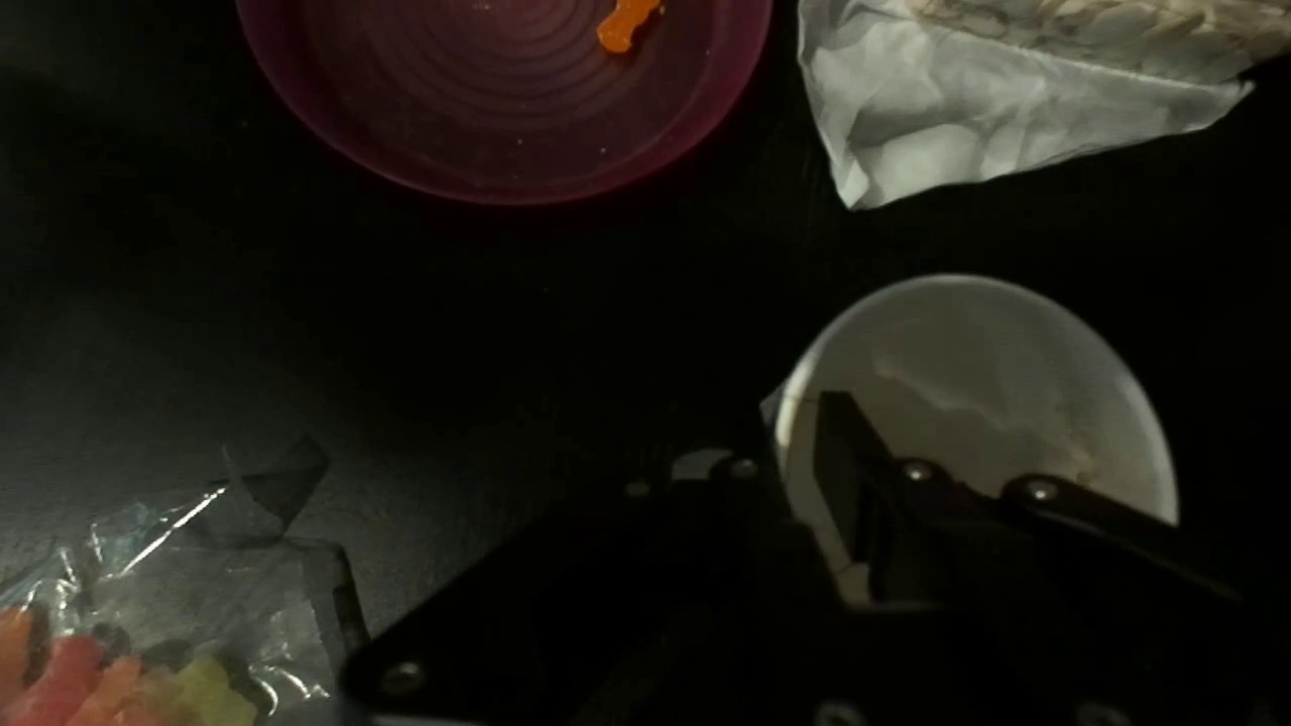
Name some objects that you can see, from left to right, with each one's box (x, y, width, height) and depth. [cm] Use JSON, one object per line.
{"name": "clear plastic candy bag", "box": [0, 439, 367, 287], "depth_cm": 22.3}
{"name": "orange gummy candy", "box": [0, 609, 34, 100], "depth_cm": 21.8}
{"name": "orange gummy candy", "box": [66, 657, 76, 69], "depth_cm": 21.6}
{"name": "purple plastic bowl", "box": [238, 0, 535, 205], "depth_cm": 26.9}
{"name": "white paper bag", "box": [799, 0, 456, 209], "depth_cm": 28.0}

